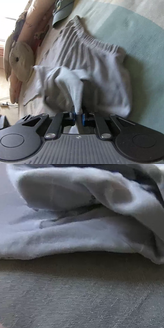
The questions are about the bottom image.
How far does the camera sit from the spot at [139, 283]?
about 17.8 centimetres
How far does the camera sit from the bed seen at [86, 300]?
about 16.8 centimetres
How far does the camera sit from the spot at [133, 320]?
about 16.0 centimetres
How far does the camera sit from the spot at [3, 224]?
about 20.3 centimetres
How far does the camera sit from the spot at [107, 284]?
about 17.6 centimetres
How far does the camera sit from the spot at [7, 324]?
about 15.4 centimetres
